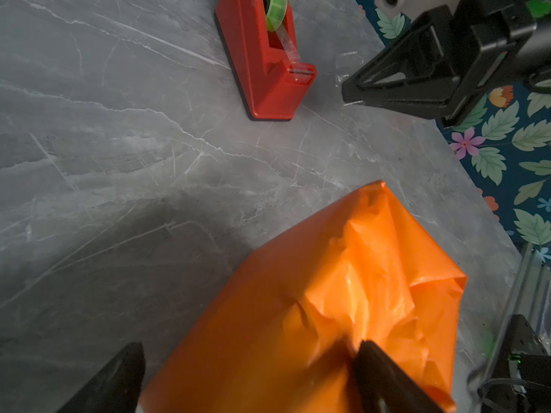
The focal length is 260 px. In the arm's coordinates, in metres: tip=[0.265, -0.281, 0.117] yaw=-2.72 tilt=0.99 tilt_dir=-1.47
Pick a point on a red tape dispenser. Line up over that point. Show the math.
Red tape dispenser: pixel (255, 22)
Spot straight below the gripper: (255, 353)
Error right in the picture: about 0.020 m
Error up in the picture: about 0.265 m
Picture right, in the arm's axes = (cos(yaw), sin(yaw)) = (cos(-2.72), sin(-2.72)) = (-0.912, -0.409)
Picture up, in the arm's axes = (-sin(yaw), cos(yaw)) = (0.409, -0.912)
Move = error right * picture right + error up * picture up = 0.020 * (-0.912, -0.409) + 0.265 * (0.409, -0.912) = (0.090, -0.250) m
Target = tip + move = (0.265, -0.281) + (0.090, -0.250) = (0.355, -0.531) m
Distance to move = sqrt(0.090^2 + (-0.250)^2) = 0.266 m
Lined up to begin with (within 0.02 m)? 0.266 >= 0.02, so no
